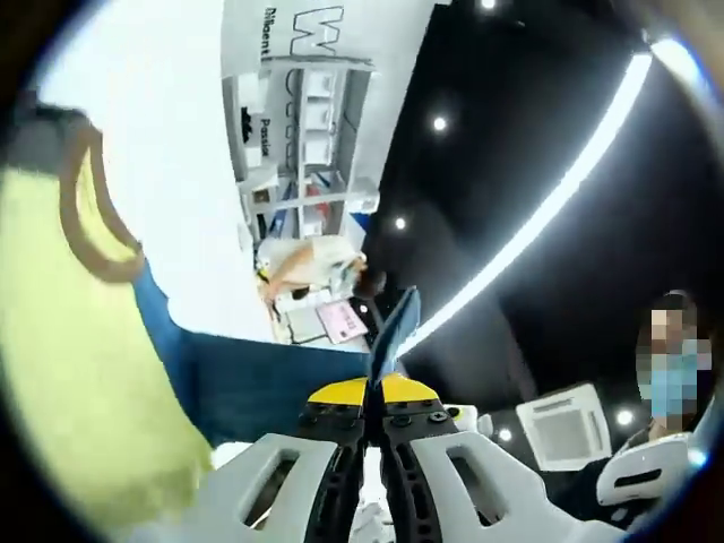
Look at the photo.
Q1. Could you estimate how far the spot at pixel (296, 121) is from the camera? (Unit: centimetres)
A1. 219 centimeters

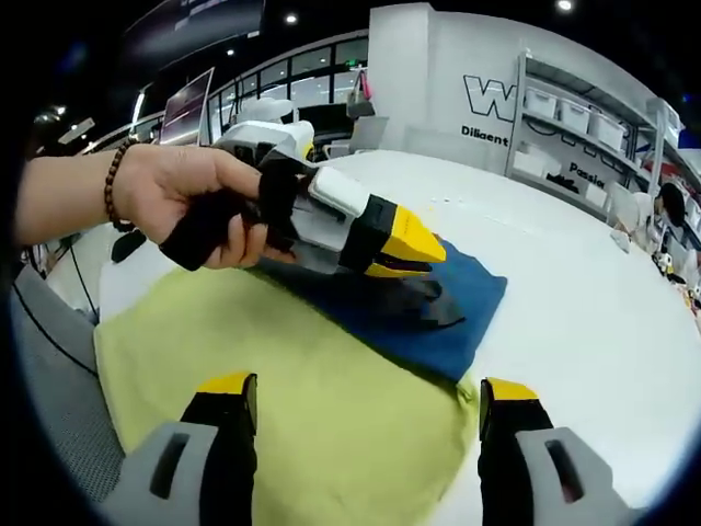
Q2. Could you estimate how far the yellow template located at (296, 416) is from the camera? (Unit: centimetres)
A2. 12 centimeters

